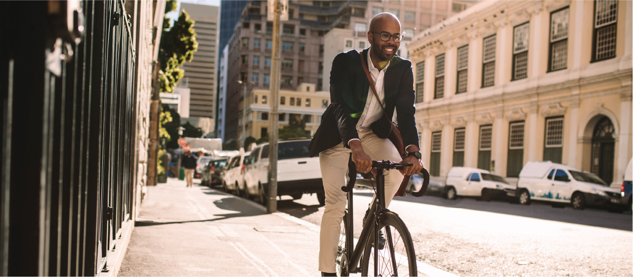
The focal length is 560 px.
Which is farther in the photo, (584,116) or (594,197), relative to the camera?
(584,116)

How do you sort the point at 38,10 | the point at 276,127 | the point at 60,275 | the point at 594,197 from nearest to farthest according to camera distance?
the point at 38,10
the point at 60,275
the point at 276,127
the point at 594,197

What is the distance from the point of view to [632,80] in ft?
69.4

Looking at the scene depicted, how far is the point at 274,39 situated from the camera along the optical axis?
12.4 m

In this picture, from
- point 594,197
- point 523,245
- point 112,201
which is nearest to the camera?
point 112,201

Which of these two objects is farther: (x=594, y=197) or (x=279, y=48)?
(x=594, y=197)

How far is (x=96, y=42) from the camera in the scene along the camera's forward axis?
2.91 metres

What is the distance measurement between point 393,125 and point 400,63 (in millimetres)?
440

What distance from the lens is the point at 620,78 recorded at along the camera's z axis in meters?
21.7

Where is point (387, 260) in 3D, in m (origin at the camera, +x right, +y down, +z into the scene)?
(0.40, 0.68, 3.11)

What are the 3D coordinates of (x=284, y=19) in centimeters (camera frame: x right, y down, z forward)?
(-77, -288, 1360)

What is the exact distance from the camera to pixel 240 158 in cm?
1900

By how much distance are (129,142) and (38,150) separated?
4745 millimetres

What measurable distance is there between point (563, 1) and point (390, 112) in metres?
24.7

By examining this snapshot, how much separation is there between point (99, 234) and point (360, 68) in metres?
2.08

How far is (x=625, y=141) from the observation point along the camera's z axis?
2150cm

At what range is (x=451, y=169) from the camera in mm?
24391

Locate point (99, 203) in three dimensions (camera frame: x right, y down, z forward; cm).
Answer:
(-136, 41, 354)

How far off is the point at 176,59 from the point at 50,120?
25740 mm

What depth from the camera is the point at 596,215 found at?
14.9m

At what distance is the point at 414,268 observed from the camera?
2.77 m

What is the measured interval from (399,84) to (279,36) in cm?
893

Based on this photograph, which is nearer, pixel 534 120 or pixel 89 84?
pixel 89 84
